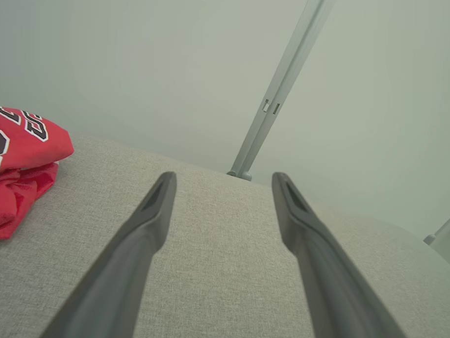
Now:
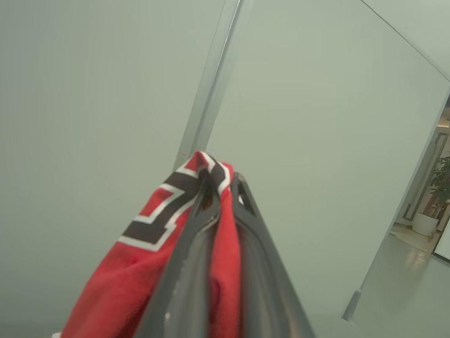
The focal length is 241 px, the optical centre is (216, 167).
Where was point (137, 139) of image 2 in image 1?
[255, 36]
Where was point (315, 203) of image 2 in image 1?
[410, 131]
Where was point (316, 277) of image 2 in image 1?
[391, 209]
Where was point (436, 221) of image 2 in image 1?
out of view
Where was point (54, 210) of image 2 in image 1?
[185, 90]
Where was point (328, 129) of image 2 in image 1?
[446, 50]
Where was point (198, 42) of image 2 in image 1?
out of view
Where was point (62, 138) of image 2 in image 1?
[199, 29]
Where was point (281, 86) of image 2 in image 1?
out of view
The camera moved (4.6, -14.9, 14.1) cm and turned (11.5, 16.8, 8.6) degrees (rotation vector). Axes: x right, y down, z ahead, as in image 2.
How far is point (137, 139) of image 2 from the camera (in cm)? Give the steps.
In image 1: (255, 36)
Lens distortion: small
Without the rotation = (255, 36) rotated by (-11.5, -16.8, -8.6) degrees = (168, 94)
Parallax in y = 94 - 139 = -45 px
Pixels from centre = 94 - 167 = -73 px
Depth = (focal length * move down - pixels from centre * move ahead) / parallax = (241 * (-14.9) - (-73) * 14.1) / (-45) = (-3590.9 - (-1029.3)) / (-45) = -2561.6 / (-45) = 56.9 cm
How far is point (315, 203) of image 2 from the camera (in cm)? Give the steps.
In image 1: (410, 131)
Lens distortion: too large to triangulate
Estimated depth ≈ 84.8 cm
